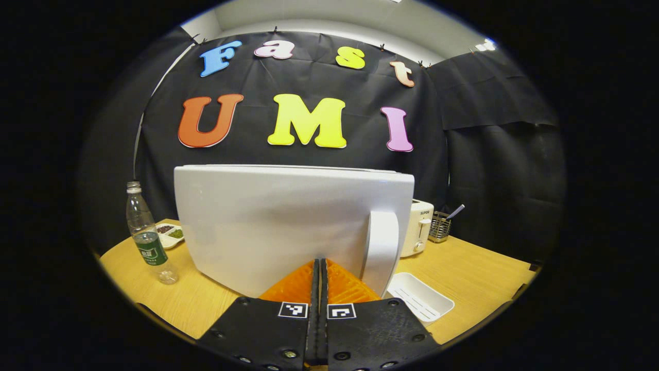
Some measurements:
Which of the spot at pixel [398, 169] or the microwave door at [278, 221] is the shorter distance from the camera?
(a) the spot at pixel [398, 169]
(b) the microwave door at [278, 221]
(b) the microwave door at [278, 221]
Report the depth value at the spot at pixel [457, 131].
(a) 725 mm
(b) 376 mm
(a) 725 mm
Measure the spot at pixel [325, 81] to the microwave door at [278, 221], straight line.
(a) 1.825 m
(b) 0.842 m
(b) 0.842 m
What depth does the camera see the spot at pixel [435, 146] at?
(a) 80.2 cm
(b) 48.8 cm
(a) 80.2 cm
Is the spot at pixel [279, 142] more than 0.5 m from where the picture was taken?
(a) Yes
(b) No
(a) Yes
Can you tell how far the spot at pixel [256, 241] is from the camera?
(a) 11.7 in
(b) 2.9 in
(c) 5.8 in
(c) 5.8 in
